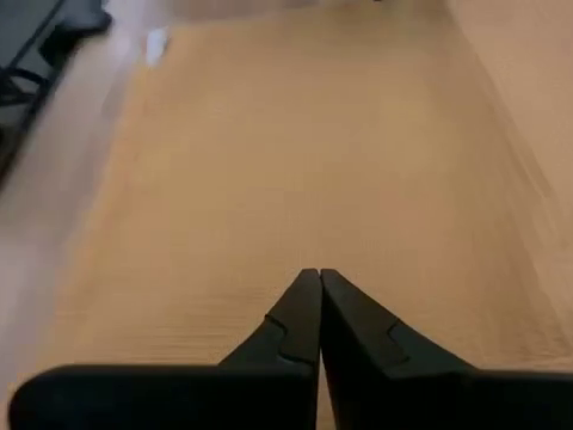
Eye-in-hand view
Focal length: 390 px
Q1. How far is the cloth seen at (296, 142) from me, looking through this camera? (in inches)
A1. It's 7.2 in away.

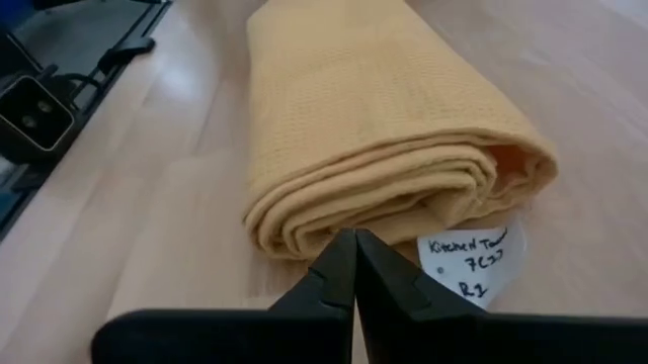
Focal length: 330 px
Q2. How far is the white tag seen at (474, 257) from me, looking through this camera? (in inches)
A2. It's 5.1 in away.

